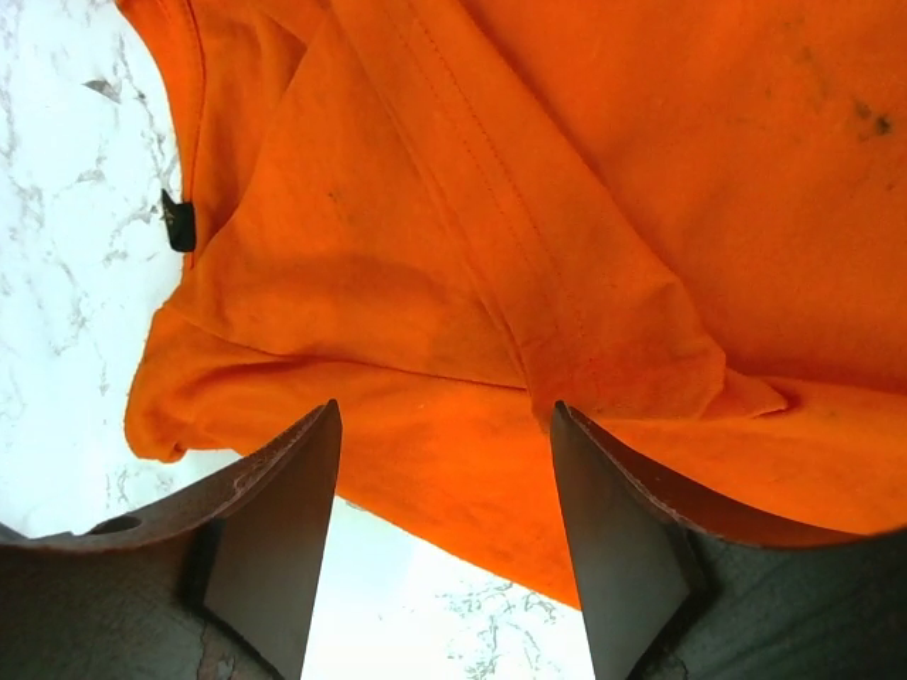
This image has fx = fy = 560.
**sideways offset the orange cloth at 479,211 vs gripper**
For the orange cloth at 479,211: 11 millimeters to the right.

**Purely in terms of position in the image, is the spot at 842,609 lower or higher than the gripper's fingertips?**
In the image, the spot at 842,609 appears lower than the gripper's fingertips.

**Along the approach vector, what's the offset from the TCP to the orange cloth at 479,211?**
About 55 millimeters along the axis.

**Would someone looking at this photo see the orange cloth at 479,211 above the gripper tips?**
Yes.

